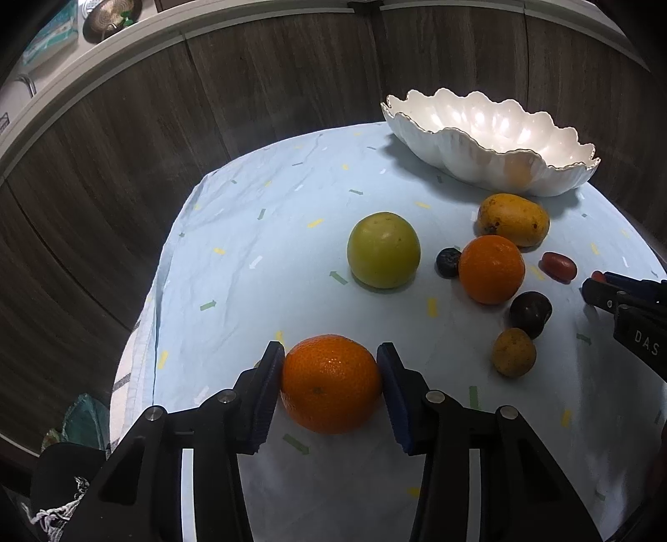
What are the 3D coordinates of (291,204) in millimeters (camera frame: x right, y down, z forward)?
(-40, -79, 250)

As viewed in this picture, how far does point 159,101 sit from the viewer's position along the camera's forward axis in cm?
27.2

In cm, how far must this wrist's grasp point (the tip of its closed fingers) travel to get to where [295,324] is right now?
3.9

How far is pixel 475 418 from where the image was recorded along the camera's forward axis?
0.064 meters

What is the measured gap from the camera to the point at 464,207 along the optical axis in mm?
208

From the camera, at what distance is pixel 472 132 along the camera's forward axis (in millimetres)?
305

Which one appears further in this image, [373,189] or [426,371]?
[373,189]

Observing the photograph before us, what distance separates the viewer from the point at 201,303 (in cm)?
18.5

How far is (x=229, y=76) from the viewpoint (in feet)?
1.055

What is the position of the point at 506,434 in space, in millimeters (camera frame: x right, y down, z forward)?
(50, 43, 51)

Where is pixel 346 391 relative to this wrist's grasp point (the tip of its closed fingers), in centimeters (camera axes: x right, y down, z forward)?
(0.6, 0.7, -3.8)

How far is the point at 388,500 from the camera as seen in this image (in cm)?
8.6

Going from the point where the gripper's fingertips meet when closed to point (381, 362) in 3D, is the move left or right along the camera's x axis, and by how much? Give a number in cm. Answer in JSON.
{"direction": "right", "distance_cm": 2.2}

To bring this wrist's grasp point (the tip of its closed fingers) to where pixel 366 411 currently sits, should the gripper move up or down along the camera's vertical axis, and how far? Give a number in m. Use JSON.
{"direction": "down", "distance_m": 0.018}

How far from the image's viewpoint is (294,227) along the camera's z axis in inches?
8.83

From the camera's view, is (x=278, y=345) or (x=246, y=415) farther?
(x=278, y=345)

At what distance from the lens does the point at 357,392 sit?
0.093 meters

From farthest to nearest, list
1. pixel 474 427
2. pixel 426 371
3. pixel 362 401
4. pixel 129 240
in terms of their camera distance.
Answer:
1. pixel 129 240
2. pixel 426 371
3. pixel 362 401
4. pixel 474 427

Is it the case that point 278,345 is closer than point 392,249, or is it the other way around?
point 278,345

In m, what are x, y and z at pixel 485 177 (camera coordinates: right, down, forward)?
(0.141, -0.096, 0.189)

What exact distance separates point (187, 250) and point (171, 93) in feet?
1.026

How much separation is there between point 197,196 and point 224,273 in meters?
0.184

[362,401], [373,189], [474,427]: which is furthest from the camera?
[373,189]

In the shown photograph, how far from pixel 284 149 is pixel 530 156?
0.343m

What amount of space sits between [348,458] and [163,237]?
1.611 feet

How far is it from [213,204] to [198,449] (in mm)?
298

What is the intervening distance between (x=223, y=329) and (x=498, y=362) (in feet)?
0.569
